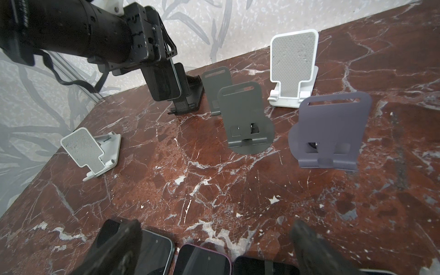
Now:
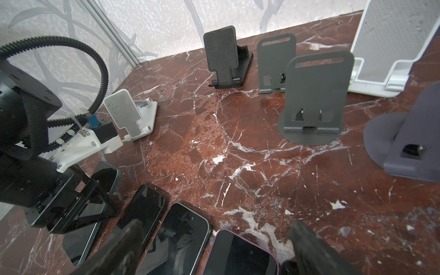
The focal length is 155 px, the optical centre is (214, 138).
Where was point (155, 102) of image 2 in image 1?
[119, 135]
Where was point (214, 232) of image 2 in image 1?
[178, 249]
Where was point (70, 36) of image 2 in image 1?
[22, 80]
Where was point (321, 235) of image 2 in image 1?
[263, 228]
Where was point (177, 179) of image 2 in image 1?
[142, 206]
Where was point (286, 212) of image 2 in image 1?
[237, 215]
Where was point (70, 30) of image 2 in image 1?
[22, 73]
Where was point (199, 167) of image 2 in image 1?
[163, 191]
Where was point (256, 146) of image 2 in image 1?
[211, 162]
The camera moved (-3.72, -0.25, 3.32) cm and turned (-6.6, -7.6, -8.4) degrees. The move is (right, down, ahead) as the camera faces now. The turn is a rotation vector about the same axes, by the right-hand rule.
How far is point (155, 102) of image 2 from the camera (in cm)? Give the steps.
Same point in image 1: (119, 135)
Lens distortion: small
Without the rotation = (119, 135) rotated by (6.6, 7.6, 8.4) degrees = (147, 106)
Disparity in x = 147 − 155 = -8 px, too small to triangulate
Depth ≈ 41.9 cm
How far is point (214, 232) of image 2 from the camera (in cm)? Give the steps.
Same point in image 1: (178, 249)
Lens distortion: small, but non-square pixels can throw off triangulation
Depth ≈ 19.6 cm
